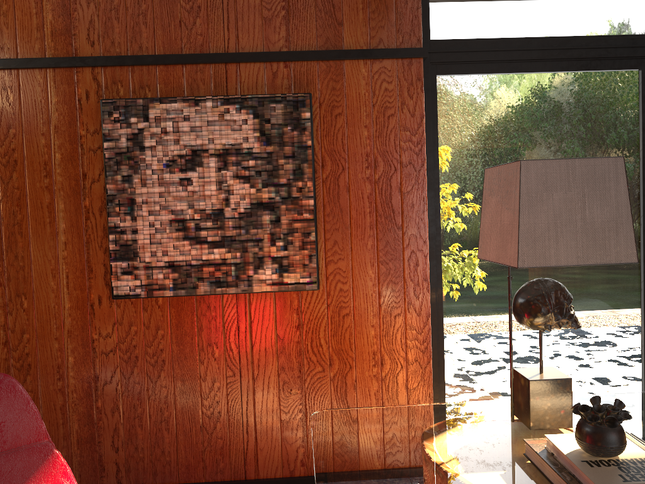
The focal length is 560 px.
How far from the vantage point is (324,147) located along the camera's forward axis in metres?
2.52

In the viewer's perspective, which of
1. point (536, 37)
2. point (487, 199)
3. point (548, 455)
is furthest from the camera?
point (536, 37)

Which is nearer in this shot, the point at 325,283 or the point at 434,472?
the point at 434,472

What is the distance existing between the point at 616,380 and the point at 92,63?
2.85 metres

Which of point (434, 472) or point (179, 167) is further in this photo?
point (179, 167)

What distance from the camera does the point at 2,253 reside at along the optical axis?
97.4 inches

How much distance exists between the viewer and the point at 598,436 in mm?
1180

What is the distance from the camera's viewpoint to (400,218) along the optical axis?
8.36ft

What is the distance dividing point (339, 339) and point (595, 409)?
1.45m

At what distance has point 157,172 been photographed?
243 cm

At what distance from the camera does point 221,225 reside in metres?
2.45

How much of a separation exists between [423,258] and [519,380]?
1024mm

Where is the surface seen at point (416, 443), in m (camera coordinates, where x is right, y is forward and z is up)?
(0.25, 1.48, -0.53)

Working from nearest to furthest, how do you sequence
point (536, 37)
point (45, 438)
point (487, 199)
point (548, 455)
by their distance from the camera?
point (45, 438), point (548, 455), point (487, 199), point (536, 37)

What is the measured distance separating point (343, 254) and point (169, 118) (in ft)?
3.18

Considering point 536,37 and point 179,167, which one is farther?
point 536,37

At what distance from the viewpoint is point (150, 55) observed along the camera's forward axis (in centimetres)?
244

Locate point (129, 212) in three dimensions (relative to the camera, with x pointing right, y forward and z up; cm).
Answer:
(-84, 242, 13)

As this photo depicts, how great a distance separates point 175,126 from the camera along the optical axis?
2427mm

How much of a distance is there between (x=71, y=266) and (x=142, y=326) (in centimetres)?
41

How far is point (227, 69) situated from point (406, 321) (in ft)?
4.58

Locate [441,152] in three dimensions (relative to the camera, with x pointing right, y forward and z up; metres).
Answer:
(0.56, 2.62, 0.42)

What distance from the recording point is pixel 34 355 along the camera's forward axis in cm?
250
